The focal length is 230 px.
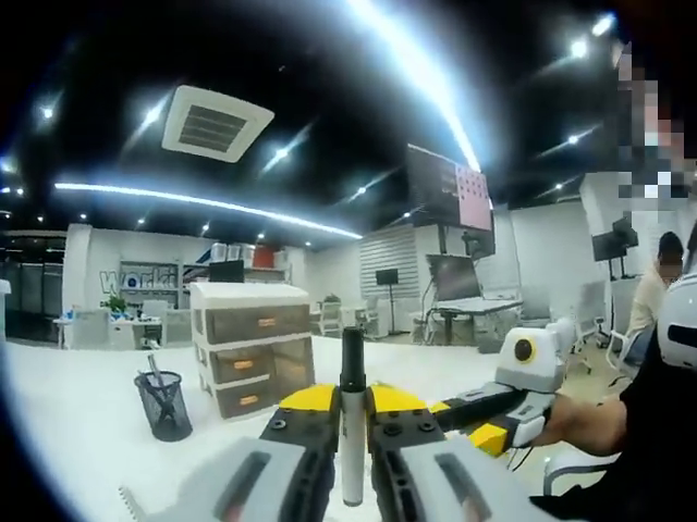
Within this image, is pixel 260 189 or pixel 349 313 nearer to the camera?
pixel 260 189

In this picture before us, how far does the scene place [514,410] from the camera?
135 mm

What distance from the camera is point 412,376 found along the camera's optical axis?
0.536 meters

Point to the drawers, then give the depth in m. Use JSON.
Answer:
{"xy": [247, 346], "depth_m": 0.359}

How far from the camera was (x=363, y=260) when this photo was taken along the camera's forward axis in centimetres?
575.3

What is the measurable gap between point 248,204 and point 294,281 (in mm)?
2857

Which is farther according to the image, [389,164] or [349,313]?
[349,313]

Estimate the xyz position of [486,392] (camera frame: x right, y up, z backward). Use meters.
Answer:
(0.141, -0.122, -0.192)

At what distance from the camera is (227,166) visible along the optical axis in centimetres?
256.6

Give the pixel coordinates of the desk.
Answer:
(75, 435)

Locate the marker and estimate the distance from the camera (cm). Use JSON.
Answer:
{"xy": [351, 419], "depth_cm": 10.0}

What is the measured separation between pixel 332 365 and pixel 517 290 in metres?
4.518

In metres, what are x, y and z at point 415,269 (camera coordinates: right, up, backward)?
(1.419, 0.173, -5.125)

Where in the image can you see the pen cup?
[163,405]

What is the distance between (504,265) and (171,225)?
7099 mm

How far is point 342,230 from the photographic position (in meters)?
5.289

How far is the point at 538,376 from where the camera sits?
147 mm

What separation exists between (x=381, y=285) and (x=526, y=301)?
3.280m

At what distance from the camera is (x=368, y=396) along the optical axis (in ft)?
0.321

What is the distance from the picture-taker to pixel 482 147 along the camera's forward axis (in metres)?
2.425

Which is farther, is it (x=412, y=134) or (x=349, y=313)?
(x=349, y=313)
